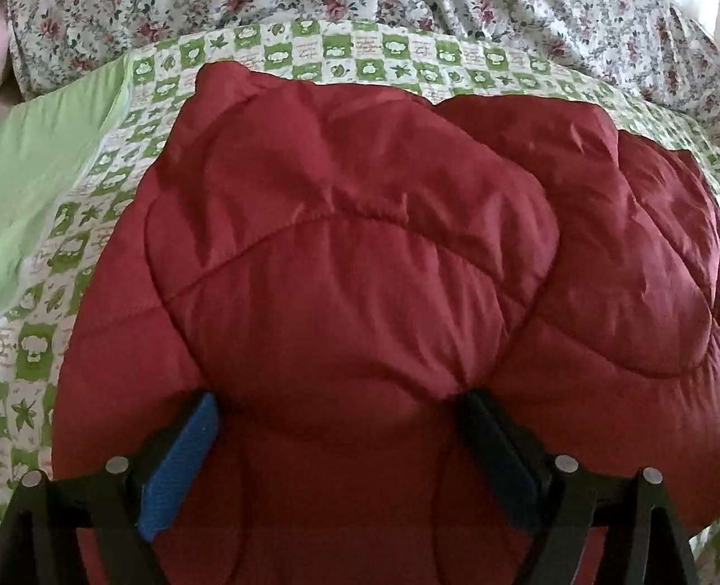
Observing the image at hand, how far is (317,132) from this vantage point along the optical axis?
150 mm

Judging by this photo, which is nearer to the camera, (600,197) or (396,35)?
(600,197)

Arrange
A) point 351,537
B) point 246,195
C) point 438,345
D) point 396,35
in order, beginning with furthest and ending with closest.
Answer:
1. point 396,35
2. point 246,195
3. point 438,345
4. point 351,537

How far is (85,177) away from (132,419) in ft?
1.12

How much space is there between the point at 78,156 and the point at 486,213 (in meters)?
0.46

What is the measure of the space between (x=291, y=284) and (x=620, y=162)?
21.4 centimetres

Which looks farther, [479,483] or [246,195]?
[246,195]

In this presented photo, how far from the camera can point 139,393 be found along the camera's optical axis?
0.304 ft

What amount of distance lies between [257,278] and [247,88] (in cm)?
12.7

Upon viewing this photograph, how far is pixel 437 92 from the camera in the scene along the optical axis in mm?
380

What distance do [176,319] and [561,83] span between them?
0.59 meters

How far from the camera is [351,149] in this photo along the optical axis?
0.14 meters

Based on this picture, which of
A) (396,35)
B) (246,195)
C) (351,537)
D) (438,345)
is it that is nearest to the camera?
(351,537)

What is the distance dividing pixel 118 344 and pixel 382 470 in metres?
0.10

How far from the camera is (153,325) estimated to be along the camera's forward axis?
105mm

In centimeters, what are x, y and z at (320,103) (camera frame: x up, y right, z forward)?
(10.2, -2.0, 16.4)

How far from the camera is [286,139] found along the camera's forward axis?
0.474 feet

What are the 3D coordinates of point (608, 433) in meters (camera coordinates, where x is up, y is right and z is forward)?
(-0.045, 0.081, 0.083)

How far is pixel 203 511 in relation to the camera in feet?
0.26

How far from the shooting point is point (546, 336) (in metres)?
0.10

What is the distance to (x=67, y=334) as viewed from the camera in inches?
6.89

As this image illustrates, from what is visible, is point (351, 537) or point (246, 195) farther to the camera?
point (246, 195)

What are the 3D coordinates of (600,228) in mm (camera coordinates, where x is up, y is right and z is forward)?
(28, 106, 123)
